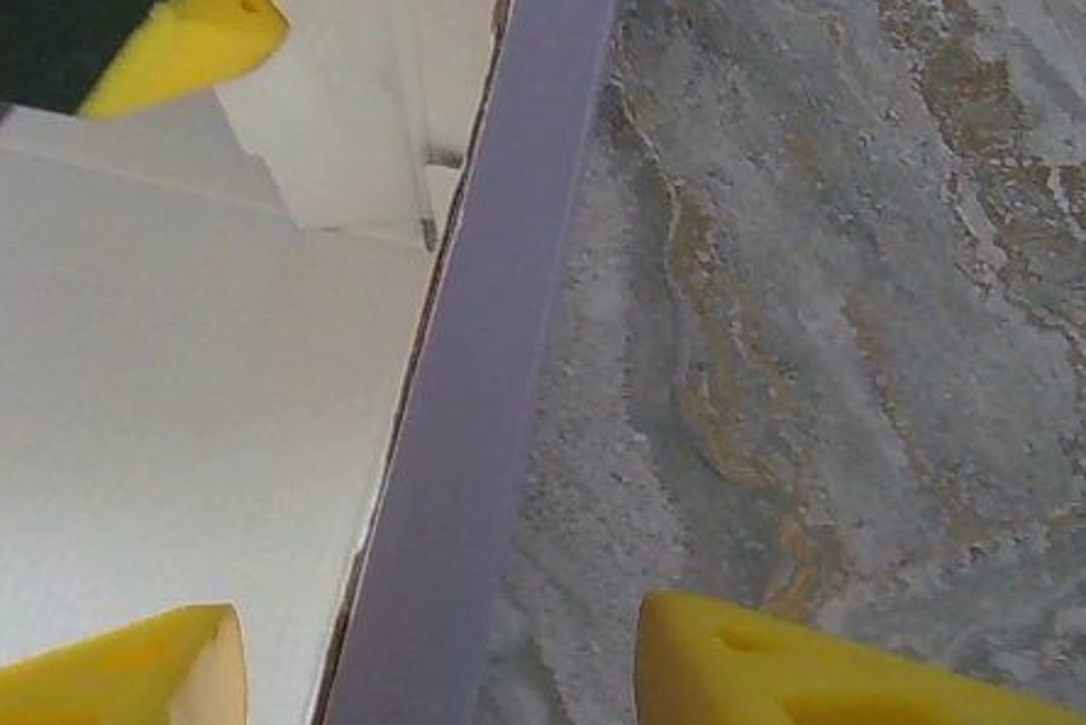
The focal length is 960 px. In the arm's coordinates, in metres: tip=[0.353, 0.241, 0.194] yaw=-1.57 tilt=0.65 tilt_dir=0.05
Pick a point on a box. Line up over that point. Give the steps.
Box: at (71, 379)
Going straight down, the gripper lands at: (460, 539)
Offset right in the image ≈ -0.113 m
Offset up in the image ≈ 0.046 m
Image right, in the arm's axes = (cos(yaw), sin(yaw)) = (cos(-1.57), sin(-1.57)) = (0.001, -1.000)
Image up, in the arm's axes = (-sin(yaw), cos(yaw)) = (1.000, 0.001)
Move = offset right · image right + offset up · image up = -0.113 · (0.001, -1.000) + 0.046 · (1.000, 0.001) = (0.046, 0.113) m
New position = tip + move = (0.353, 0.241) + (0.046, 0.113) = (0.399, 0.354) m
Distance to move = √(0.046² + 0.113²) = 0.122 m
Lined up already (within 0.02 m)? 0.122 ≥ 0.02, so no
